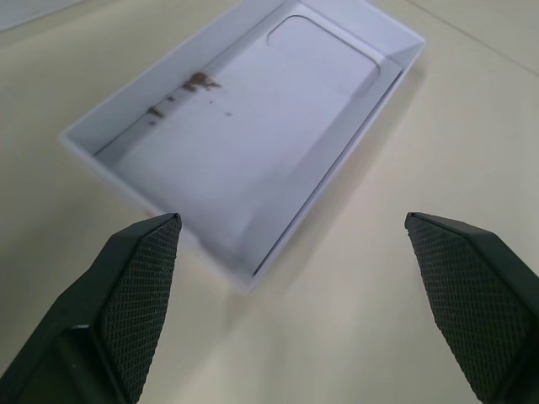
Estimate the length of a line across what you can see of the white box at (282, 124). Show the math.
Actual size ≈ 12.7 cm
Endpoints: (181, 44), (338, 168)
Size in the image = √((338 − 181)² + (168 − 44)²) = 200 px
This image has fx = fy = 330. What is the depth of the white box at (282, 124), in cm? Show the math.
Depth = focal length × actual size / size in the image = 330 × 12.7 / 200 = 21.0 cm
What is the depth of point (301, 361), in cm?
14.9
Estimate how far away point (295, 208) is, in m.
0.182
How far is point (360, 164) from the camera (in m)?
0.206
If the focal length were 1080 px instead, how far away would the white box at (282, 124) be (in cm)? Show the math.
Depth = focal length × actual size / size in the image = 1080 × 12.7 / 200 = 68.6 cm
